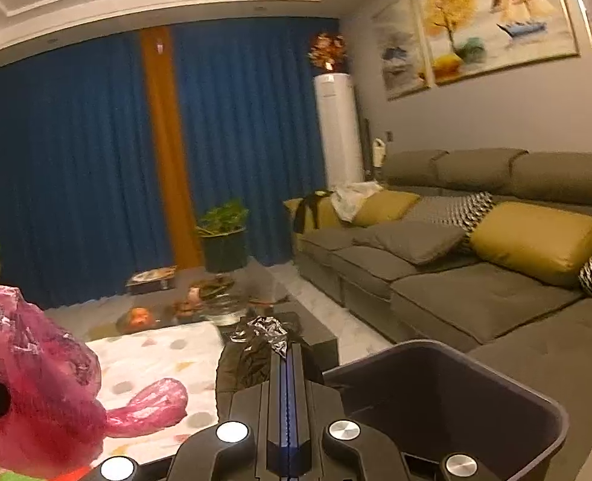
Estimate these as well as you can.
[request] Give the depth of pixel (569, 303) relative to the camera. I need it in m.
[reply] Close to 1.06 m.
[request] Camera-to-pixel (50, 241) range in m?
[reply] The camera is 2.84 m from pixel (50, 241).
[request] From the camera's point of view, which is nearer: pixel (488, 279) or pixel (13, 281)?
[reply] It looks like pixel (488, 279) is nearer.
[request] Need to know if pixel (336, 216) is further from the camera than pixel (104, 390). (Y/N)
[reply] Y.
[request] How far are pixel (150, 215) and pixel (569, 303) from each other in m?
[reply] roughly 3.09 m
